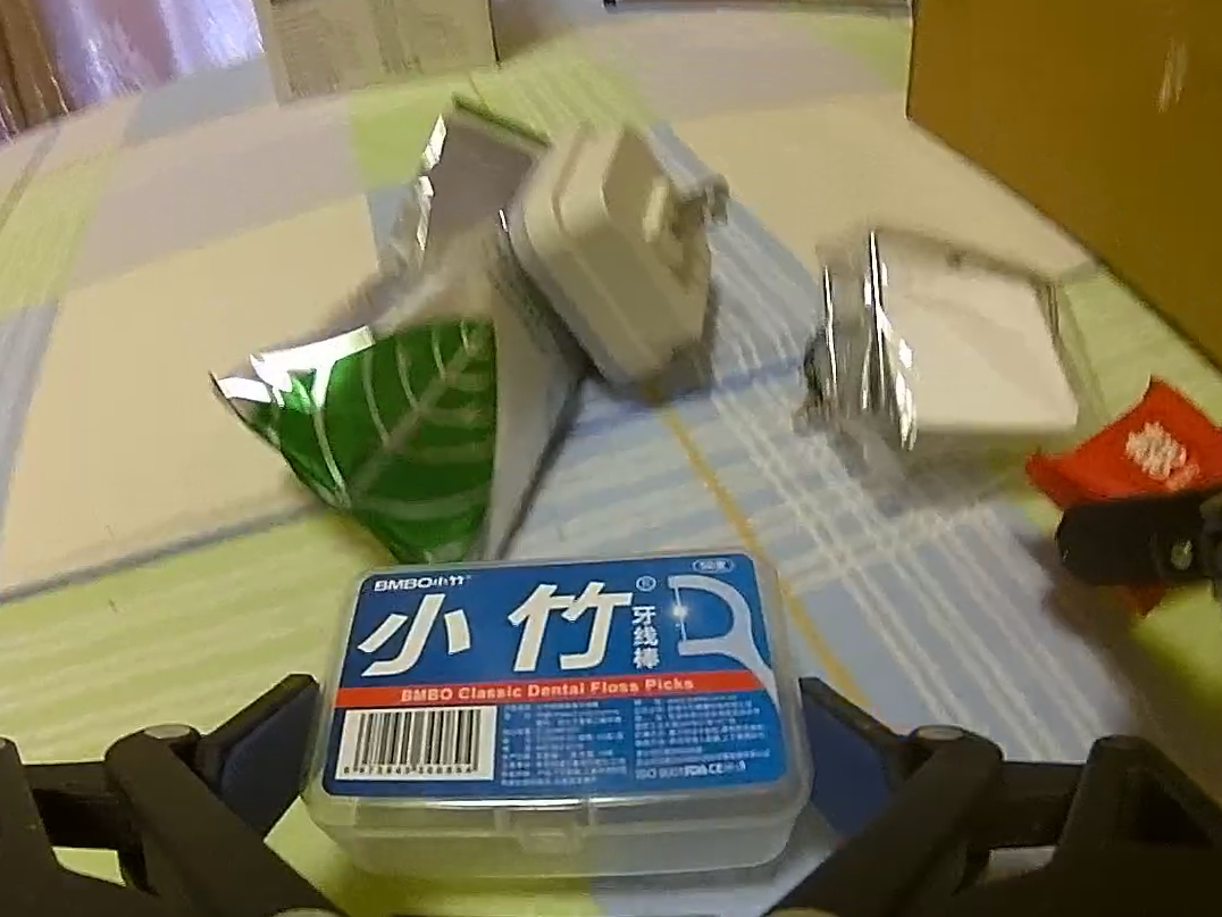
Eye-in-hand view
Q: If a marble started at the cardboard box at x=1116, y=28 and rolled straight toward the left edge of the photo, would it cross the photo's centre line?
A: yes
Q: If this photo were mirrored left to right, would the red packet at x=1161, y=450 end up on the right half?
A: no
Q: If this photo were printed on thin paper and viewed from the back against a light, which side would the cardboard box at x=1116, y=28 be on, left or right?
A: left
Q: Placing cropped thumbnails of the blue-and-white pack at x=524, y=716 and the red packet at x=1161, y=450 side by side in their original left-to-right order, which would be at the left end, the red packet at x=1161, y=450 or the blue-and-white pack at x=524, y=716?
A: the blue-and-white pack
